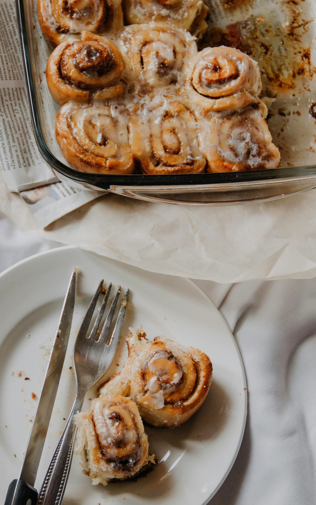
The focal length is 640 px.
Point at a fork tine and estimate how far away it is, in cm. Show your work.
Location: (116, 331)
Edge pixels: (107, 362), (128, 289)
Size in the image = √((128 − 107)² + (362 − 289)²) = 76 px
Real size ≈ 5.0 cm
Distance from the camera = focal length × real size / size in the image = 640 × 5.0 / 76 = 42.1 cm
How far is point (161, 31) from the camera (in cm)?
41.7
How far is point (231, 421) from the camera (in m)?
0.404
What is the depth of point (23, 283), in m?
0.421
